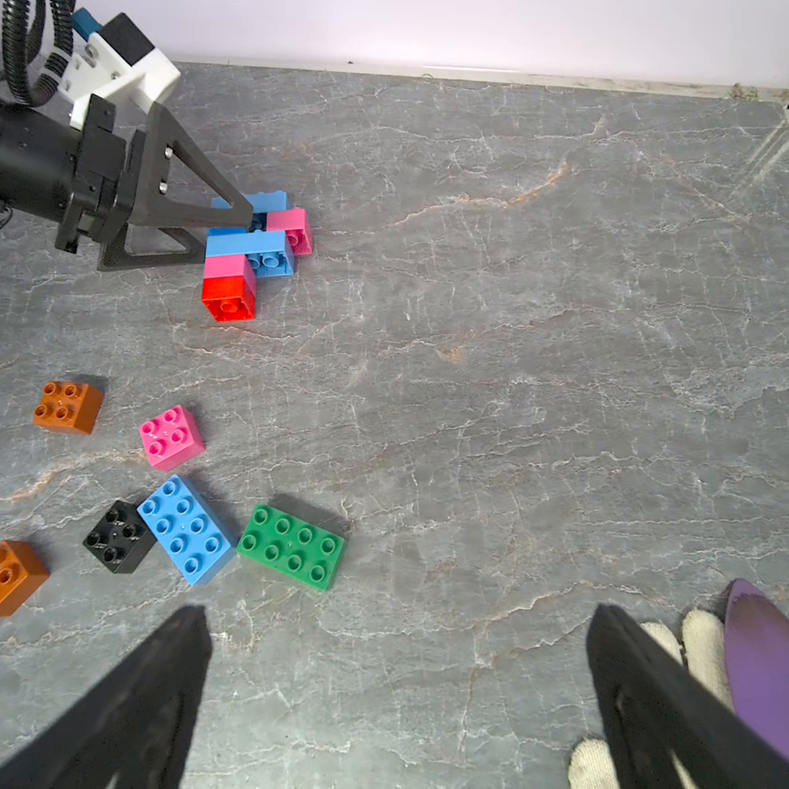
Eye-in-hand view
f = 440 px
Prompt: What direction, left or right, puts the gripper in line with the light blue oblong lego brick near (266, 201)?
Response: Left.

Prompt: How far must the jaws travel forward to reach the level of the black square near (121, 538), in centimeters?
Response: 15.3 centimeters.

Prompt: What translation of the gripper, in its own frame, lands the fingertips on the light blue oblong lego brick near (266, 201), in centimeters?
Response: Left by 11.4 centimeters, up by 4.8 centimeters, forward by 34.2 centimeters.

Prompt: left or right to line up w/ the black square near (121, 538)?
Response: Left.

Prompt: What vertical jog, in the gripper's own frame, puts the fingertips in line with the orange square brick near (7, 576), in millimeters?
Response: Down by 140 millimeters.

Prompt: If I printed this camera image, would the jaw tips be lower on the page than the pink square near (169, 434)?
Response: Yes.

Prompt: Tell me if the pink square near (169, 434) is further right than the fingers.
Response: No.

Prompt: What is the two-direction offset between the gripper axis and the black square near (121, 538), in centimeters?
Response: Left by 18.1 centimeters, down by 12.6 centimeters.

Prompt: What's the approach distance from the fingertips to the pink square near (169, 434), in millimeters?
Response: 200 millimeters.

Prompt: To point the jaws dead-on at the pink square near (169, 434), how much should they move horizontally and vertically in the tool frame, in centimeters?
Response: Left by 16.1 centimeters, down by 8.1 centimeters.

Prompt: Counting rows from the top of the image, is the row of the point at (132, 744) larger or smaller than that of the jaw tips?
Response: Larger.

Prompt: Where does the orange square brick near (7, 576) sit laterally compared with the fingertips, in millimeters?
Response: Left by 248 millimeters.

